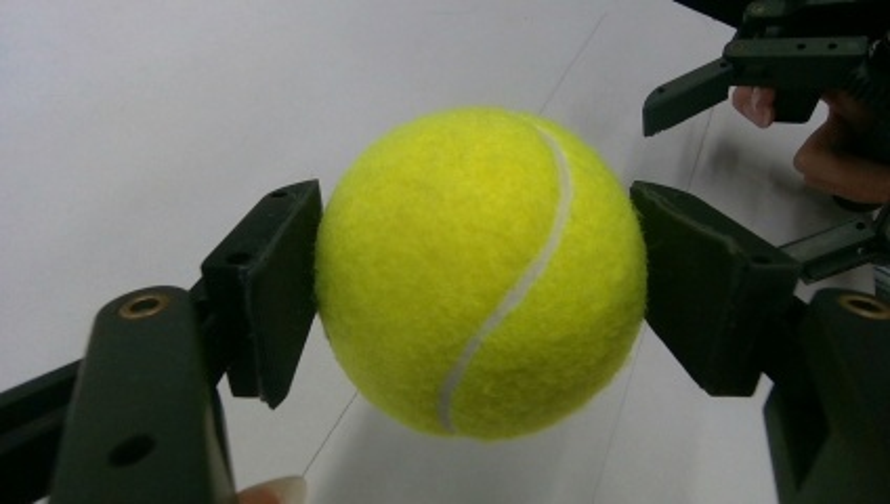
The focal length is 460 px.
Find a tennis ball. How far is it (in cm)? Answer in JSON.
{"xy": [479, 255], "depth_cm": 7.5}
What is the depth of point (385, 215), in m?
0.081
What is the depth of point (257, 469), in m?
0.146
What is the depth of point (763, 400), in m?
0.196
